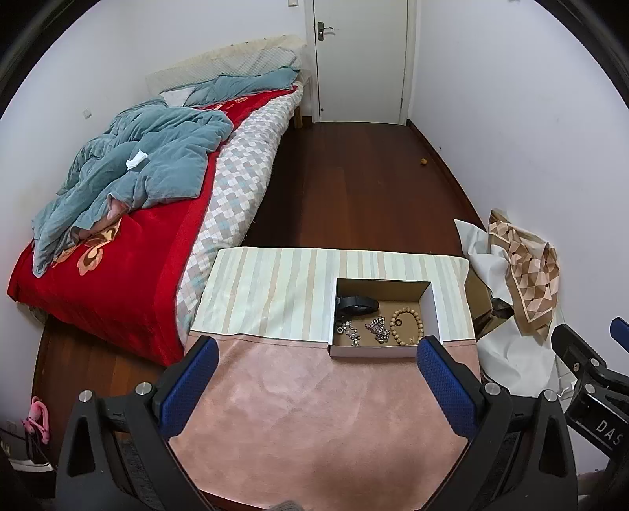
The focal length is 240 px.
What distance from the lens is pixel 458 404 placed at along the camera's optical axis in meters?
0.067

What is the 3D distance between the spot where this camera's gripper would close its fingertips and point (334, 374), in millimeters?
281

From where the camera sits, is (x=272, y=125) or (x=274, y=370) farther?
(x=272, y=125)

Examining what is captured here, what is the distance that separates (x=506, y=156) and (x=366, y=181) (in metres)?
0.840

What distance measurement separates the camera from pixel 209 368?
0.317ft

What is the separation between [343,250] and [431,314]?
23.2cm

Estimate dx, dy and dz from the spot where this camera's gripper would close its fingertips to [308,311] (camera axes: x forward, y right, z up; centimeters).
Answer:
(31.0, -1.5, -4.7)

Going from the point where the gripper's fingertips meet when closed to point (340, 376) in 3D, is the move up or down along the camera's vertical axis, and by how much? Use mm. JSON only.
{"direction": "down", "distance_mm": 147}

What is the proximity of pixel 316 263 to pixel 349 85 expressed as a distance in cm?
199.3

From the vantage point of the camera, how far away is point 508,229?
735 millimetres

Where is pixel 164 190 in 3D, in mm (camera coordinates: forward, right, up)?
(566, -435, 217)

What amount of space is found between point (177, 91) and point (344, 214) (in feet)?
6.053

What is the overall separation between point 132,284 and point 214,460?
395 millimetres

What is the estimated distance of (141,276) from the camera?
430 mm

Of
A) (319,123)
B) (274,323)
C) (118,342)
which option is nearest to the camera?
(274,323)

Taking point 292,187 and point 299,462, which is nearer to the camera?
point 299,462

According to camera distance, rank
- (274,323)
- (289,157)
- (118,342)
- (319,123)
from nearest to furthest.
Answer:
(274,323) → (118,342) → (289,157) → (319,123)

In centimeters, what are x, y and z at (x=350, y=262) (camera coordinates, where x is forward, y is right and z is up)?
(50.1, 7.1, 0.9)

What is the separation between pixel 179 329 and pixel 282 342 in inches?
8.58

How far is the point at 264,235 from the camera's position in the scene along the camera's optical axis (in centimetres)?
115.0

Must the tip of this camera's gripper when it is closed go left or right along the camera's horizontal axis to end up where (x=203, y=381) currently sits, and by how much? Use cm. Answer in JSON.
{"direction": "left", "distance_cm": 4.9}

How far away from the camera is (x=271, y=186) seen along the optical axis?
1.381 m

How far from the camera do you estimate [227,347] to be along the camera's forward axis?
0.398 meters

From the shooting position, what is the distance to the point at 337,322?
423 millimetres

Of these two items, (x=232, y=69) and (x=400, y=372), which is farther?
(x=232, y=69)

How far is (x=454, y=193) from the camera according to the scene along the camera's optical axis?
4.316 ft

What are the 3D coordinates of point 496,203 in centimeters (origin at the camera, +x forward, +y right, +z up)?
(89.8, 86.9, 30.7)
